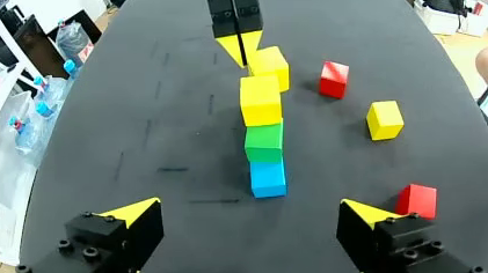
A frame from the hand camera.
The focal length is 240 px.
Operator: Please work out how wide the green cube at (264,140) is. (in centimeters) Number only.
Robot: 3.0
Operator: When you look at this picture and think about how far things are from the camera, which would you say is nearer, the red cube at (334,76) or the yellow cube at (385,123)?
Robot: yellow cube
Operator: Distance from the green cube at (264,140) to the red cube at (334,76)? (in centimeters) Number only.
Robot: 12.5
